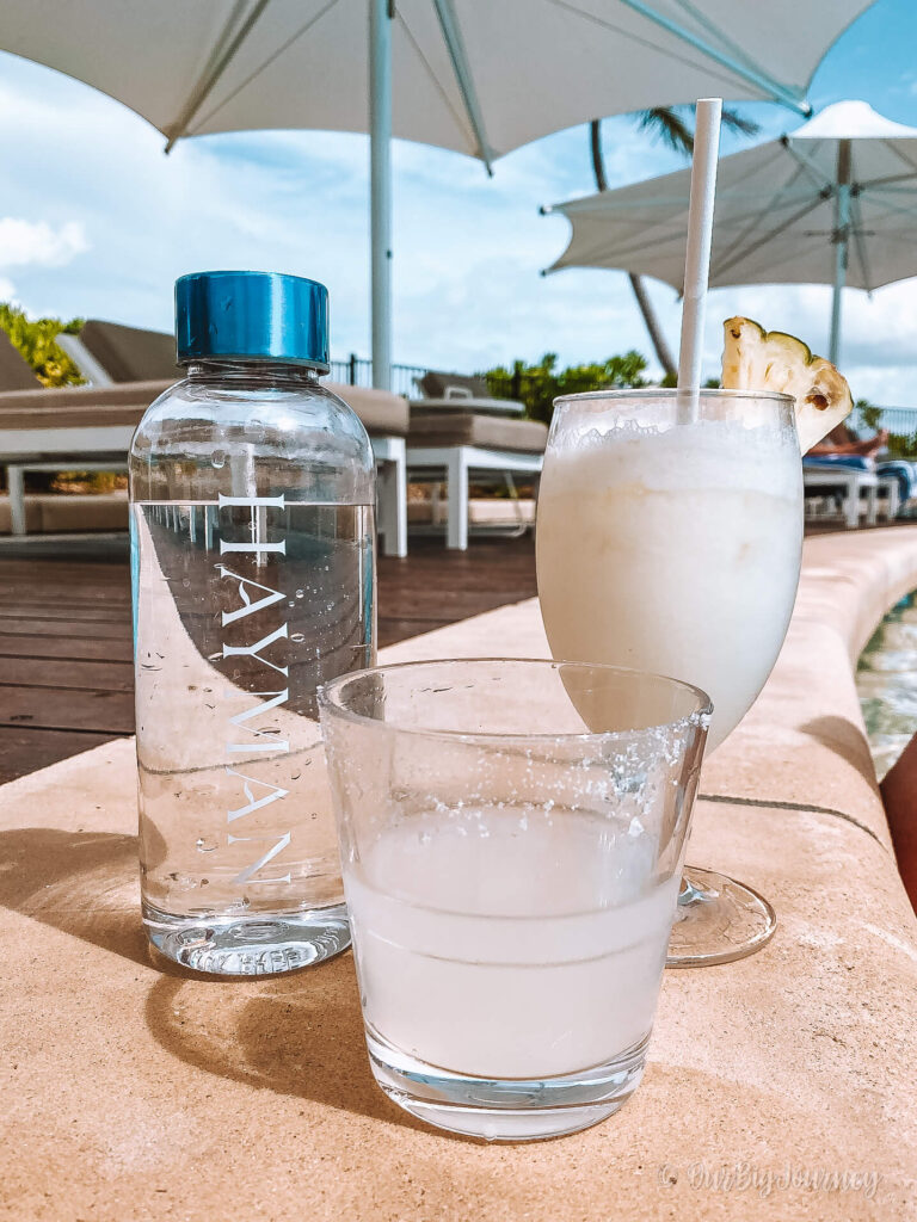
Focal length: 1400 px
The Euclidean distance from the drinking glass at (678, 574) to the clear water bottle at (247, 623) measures 14 cm.
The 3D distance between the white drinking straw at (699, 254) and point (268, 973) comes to 27 cm.
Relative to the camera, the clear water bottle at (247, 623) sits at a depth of 43 cm.
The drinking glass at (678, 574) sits 45 cm from the camera.
